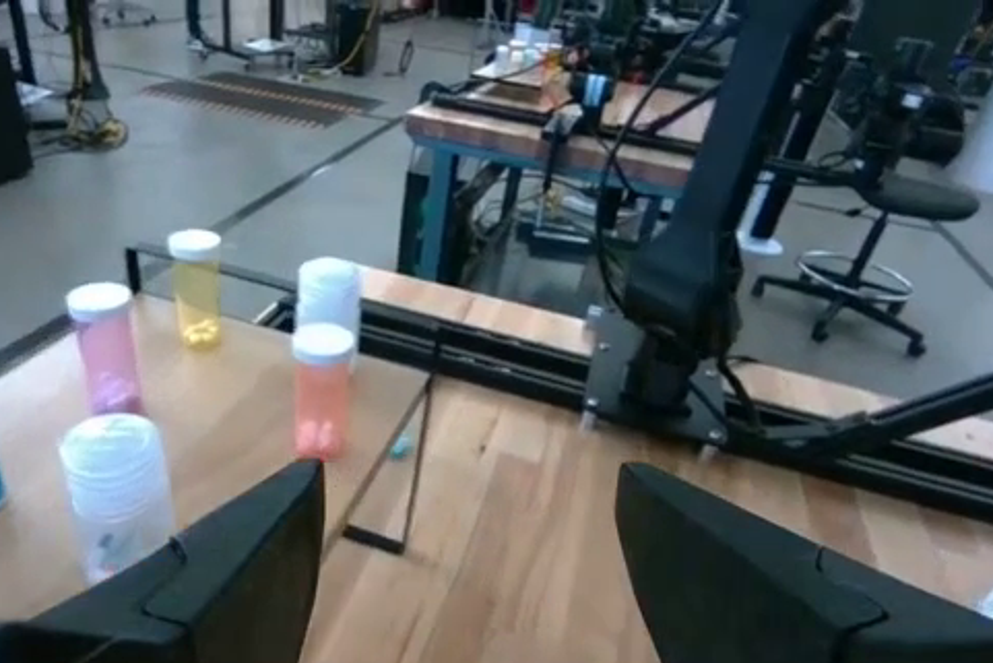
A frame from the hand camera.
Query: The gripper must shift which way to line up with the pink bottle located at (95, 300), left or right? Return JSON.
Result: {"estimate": "left"}
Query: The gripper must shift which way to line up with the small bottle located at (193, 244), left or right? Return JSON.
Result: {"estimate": "left"}
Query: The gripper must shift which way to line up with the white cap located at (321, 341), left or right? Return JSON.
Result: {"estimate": "left"}
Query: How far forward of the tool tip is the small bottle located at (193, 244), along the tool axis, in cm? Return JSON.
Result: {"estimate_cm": 26.1}
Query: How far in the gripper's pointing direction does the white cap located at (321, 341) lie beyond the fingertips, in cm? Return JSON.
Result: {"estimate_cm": 17.6}
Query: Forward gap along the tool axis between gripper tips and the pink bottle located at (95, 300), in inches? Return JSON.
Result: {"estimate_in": 7.6}
